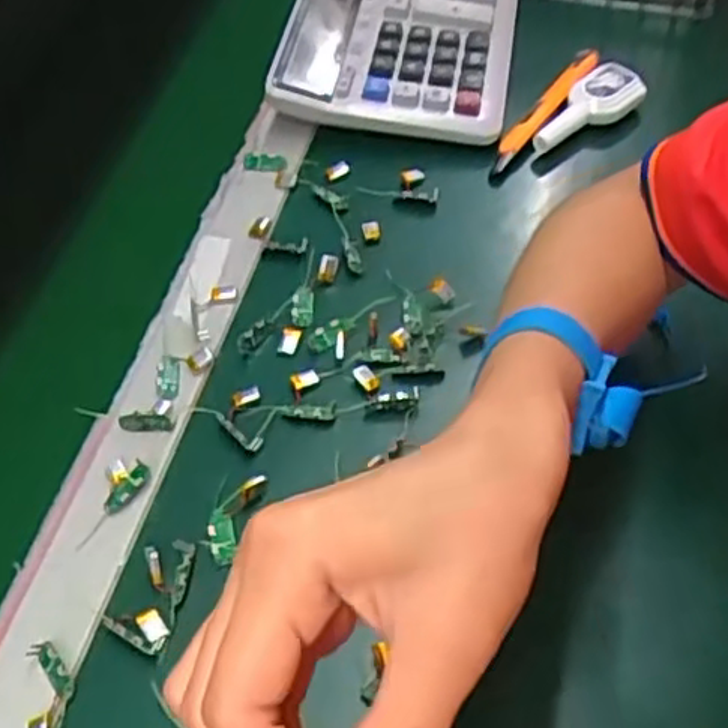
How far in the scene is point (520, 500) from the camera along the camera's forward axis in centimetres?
23.4

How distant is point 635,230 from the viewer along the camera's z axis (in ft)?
1.247

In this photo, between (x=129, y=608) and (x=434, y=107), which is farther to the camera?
(x=434, y=107)

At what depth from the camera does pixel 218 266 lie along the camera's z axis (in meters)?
0.542

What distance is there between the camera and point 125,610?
15.97 inches

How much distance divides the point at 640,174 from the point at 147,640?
0.987 feet

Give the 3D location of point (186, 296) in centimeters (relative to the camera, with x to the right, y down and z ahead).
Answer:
(-10.1, -3.9, 51.1)

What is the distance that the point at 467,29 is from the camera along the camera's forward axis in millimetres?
619

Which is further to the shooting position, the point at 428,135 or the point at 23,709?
the point at 428,135

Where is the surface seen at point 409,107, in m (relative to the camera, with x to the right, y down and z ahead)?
(0.029, -0.166, 0.577)

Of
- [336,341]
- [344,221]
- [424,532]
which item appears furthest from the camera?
[344,221]

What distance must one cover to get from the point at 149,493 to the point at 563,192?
323 mm

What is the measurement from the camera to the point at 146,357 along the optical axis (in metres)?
0.503

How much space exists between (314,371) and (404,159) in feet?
0.574

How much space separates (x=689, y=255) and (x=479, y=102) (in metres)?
0.249

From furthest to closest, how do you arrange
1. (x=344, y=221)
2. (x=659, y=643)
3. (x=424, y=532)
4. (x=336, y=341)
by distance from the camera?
(x=344, y=221) → (x=336, y=341) → (x=659, y=643) → (x=424, y=532)

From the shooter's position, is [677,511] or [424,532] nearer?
[424,532]

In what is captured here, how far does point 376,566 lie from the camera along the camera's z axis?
0.216 meters

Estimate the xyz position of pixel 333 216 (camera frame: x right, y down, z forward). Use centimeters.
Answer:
(-1.9, -9.1, 55.0)

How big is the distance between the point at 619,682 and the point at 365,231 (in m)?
0.291

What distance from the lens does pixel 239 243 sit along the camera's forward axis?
54.7 cm

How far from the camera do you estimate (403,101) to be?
577 mm

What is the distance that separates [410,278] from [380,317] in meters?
0.037
